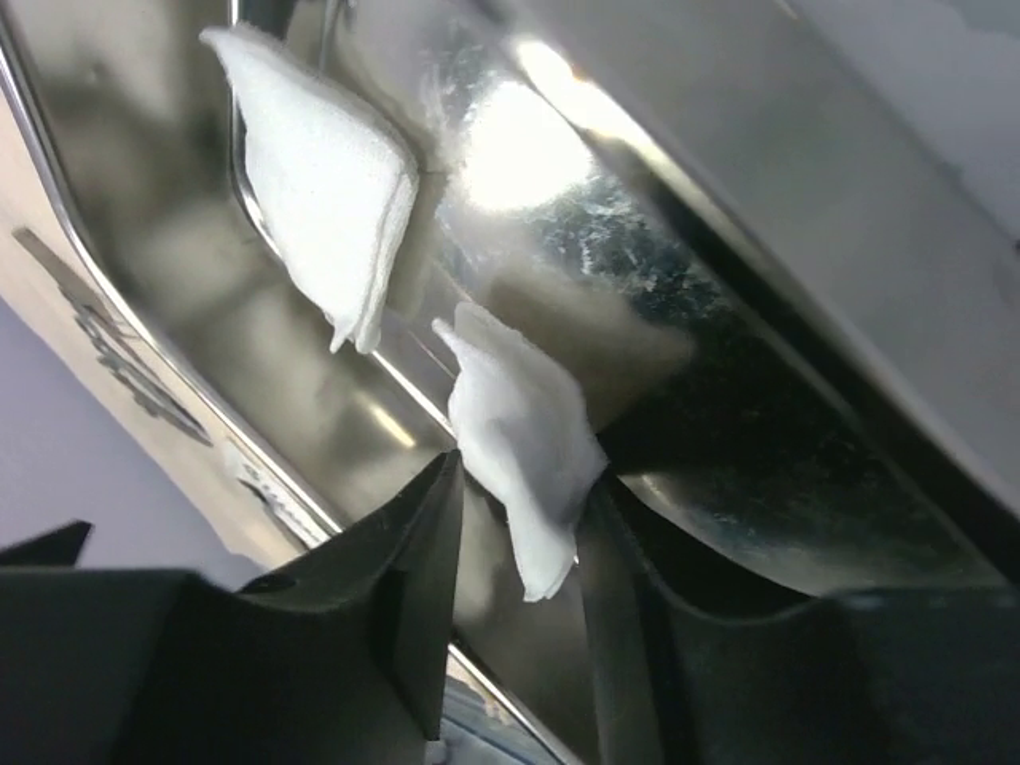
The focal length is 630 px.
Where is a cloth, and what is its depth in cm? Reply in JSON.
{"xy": [518, 418], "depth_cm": 12.6}
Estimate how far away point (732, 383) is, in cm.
10.6
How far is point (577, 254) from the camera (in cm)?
10.9
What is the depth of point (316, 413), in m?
0.178
